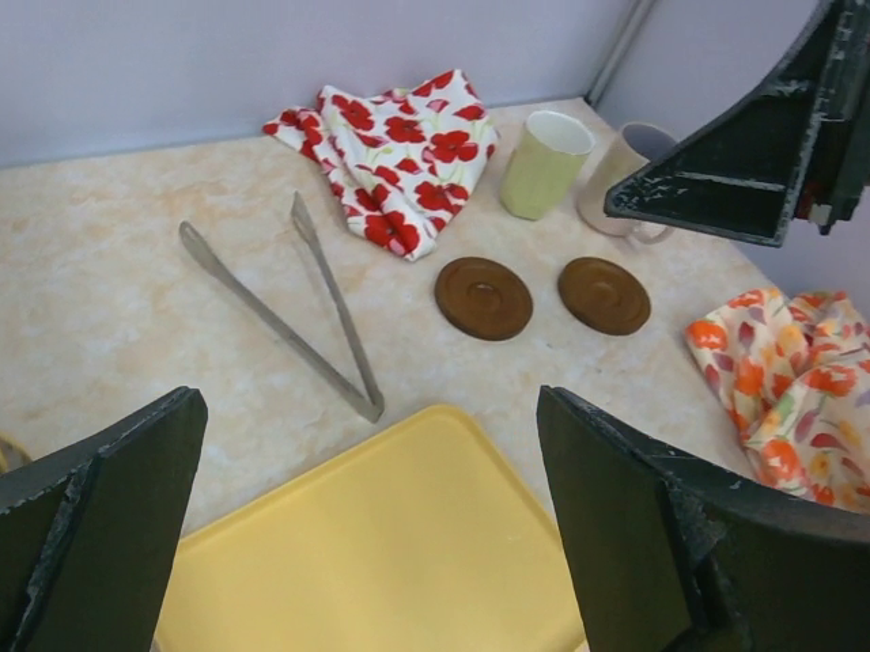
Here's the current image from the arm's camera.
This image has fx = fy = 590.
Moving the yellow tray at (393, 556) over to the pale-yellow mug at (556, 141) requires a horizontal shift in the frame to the right.
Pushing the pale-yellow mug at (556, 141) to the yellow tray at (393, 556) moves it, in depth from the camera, closer
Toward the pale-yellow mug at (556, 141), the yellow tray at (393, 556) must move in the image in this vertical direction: up.
